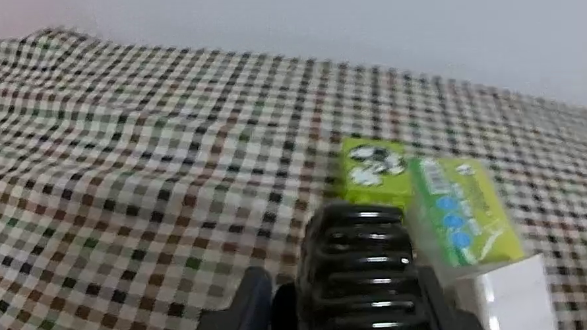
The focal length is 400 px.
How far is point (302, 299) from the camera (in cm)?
9.5
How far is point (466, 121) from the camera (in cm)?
30.3
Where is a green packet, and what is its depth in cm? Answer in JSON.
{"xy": [454, 193], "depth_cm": 19.5}
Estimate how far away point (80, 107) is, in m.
0.240
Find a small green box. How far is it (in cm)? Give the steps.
Location: (374, 169)
Edges: (340, 168), (409, 177)
Size in the image = √((409 - 340)² + (177 - 168)²) = 70 px
Physical size ≈ 3.3 cm
Distance = focal length · physical size / size in the image = 400 · 3.3 / 70 = 18.9 cm
